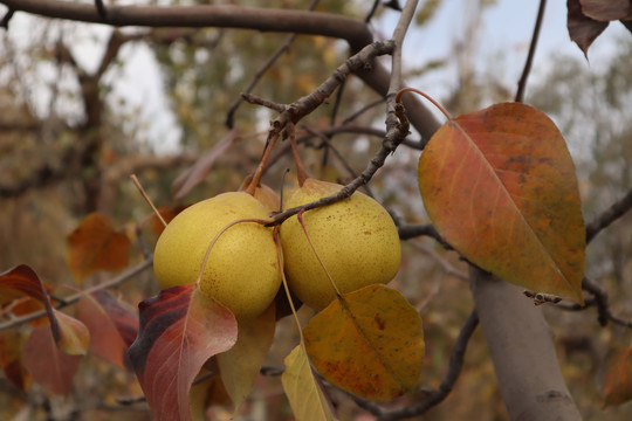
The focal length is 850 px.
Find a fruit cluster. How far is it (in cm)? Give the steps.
Position in the image: (254, 248)
Edges: (153, 257), (397, 241)
Span in the image = sqrt((397 - 153)^2 + (257 - 241)^2) = 245 px
Real span ≈ 12.3 cm
Distance = focal length * real span / span in the image = 850 * 12.3 / 245 = 42.7 cm
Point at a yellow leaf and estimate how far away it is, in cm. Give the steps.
Position in the image: (368, 343)
Edges: (309, 323), (421, 361)
Span in the image = sqrt((421 - 309)^2 + (361 - 323)^2) = 118 px
Real span ≈ 5.9 cm
Distance = focal length * real span / span in the image = 850 * 5.9 / 118 = 42.5 cm
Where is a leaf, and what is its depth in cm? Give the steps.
Position in the image: (507, 197)
Edges: (458, 117), (579, 302)
Span in the image = sqrt((579 - 458)^2 + (302 - 117)^2) = 221 px
Real span ≈ 10.1 cm
Distance = focal length * real span / span in the image = 850 * 10.1 / 221 = 38.8 cm
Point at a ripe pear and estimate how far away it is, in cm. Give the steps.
Position in the image: (337, 244)
Edges: (284, 259), (396, 229)
Span in the image = sqrt((396 - 284)^2 + (259 - 229)^2) = 116 px
Real span ≈ 5.8 cm
Distance = focal length * real span / span in the image = 850 * 5.8 / 116 = 42.5 cm
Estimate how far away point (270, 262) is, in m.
0.431
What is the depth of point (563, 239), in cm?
37.8
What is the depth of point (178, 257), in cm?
42.8
